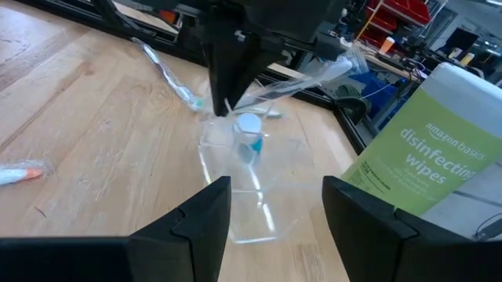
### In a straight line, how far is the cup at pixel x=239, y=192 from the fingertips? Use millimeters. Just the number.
202

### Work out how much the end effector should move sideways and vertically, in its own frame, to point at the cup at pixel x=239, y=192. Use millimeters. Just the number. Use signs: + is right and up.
-26, -108

